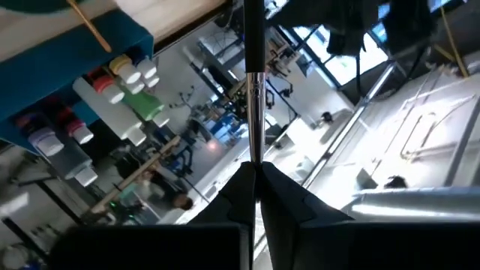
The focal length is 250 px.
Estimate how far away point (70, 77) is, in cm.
32.6
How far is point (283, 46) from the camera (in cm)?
393.3
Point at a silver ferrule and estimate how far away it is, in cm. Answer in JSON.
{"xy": [256, 77], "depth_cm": 9.6}
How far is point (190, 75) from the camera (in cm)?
387.8
